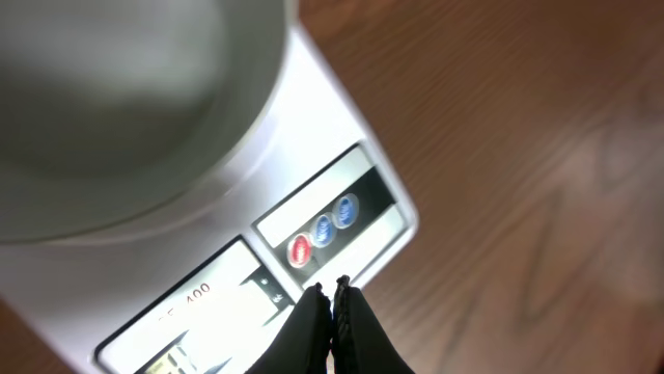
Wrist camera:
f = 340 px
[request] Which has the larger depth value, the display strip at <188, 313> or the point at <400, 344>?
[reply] The point at <400, 344> is further away.
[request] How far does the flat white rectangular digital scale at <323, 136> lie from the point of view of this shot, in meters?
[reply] The depth is 0.159 m.
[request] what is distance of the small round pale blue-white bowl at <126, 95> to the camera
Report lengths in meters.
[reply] Approximately 0.111 m.
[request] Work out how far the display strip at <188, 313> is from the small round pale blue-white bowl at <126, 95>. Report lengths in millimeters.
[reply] Around 85 mm.
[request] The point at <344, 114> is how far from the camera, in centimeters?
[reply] It's about 16.5 cm away.
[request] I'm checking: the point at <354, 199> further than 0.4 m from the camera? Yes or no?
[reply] no
